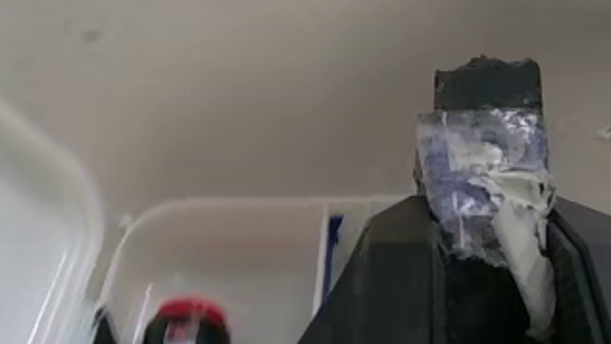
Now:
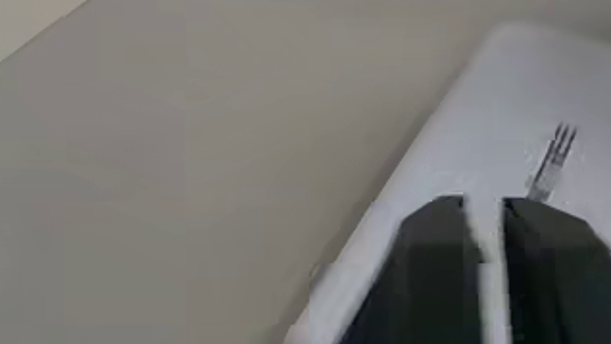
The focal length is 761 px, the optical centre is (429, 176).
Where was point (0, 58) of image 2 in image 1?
out of view
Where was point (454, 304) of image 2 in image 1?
on the gripper
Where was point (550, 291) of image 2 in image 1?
on the gripper
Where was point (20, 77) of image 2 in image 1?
out of view
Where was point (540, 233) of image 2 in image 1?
on the gripper
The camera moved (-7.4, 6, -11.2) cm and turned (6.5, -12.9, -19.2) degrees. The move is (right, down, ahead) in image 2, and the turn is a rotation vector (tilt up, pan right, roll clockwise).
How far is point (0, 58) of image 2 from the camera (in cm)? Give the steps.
Match in image 1: out of view, so can't triangulate
Depth ≈ 30.8 cm
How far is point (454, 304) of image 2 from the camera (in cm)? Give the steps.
Match in image 1: it moves with the camera, so can't triangulate
Depth ≈ 7.2 cm
